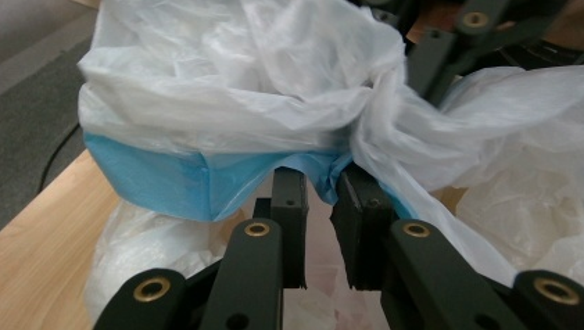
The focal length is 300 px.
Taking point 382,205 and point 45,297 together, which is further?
point 45,297

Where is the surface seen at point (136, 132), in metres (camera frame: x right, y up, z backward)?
(-0.050, 0.011, -0.096)

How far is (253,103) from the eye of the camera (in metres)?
0.087

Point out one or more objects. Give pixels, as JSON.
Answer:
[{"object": "bag", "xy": [226, 75]}]

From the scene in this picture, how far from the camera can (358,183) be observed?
0.087 metres

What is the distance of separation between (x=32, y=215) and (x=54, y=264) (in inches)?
3.24

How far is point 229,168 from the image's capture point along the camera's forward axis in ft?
0.320

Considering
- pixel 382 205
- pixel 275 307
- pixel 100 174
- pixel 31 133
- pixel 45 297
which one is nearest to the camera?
pixel 275 307

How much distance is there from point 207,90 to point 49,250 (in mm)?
418

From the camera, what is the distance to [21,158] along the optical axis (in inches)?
44.80

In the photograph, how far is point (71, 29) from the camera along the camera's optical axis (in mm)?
1587

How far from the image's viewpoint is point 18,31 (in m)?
1.527

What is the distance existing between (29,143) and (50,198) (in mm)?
1055

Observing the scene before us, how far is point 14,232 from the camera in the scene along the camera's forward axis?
378 mm

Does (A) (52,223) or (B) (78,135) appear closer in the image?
(A) (52,223)

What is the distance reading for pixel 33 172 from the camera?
3.656ft

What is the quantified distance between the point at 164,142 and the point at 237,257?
0.051 meters

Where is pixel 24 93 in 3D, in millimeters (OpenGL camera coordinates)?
(-1187, 317, -1310)
